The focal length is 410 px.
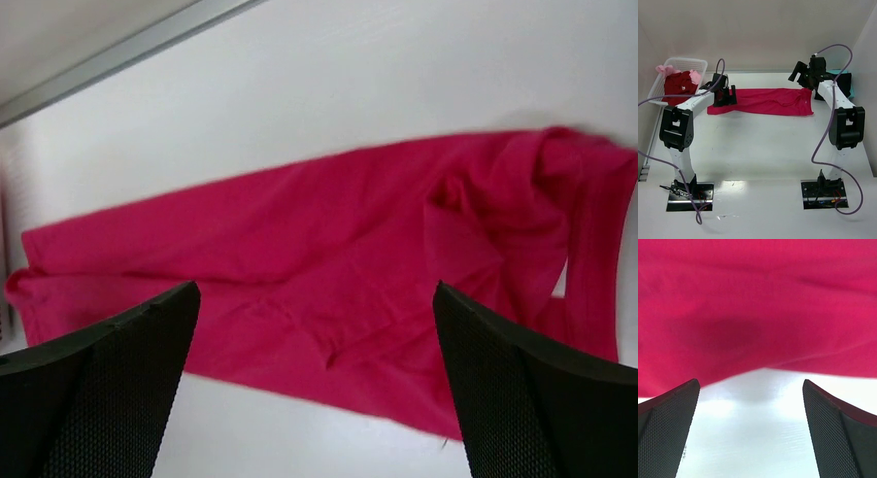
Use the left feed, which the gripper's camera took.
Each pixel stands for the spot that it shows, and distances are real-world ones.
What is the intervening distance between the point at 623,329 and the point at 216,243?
0.307 metres

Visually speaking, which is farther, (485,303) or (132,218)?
(132,218)

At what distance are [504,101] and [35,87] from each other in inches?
21.30

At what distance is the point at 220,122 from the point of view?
14.26 inches

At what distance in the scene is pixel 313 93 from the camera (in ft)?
1.034

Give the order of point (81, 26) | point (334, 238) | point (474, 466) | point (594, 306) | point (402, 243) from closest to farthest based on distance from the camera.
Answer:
point (474, 466), point (594, 306), point (402, 243), point (334, 238), point (81, 26)

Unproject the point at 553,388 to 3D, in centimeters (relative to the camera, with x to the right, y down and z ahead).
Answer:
(4.0, 2.6, 6.8)

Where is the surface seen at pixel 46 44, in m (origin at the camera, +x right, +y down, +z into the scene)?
(-0.280, -0.200, 0.420)

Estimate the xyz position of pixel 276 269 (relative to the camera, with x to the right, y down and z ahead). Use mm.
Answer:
(-35, 25, 335)

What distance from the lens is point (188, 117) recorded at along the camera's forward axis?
1.253 ft

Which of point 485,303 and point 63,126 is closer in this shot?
point 485,303

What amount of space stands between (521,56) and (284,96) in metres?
0.175

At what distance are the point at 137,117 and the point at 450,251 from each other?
1.116 ft

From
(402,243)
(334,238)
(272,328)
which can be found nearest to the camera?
(402,243)

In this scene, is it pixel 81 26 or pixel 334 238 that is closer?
pixel 334 238

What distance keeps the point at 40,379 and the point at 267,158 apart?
11.21 inches

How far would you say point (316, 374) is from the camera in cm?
32.9

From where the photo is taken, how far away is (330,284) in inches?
12.13

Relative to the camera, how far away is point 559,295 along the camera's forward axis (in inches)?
9.40

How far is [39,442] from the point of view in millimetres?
71

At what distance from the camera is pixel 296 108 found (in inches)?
12.76

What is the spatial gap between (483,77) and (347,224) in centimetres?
13.5

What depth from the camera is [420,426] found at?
28.7cm
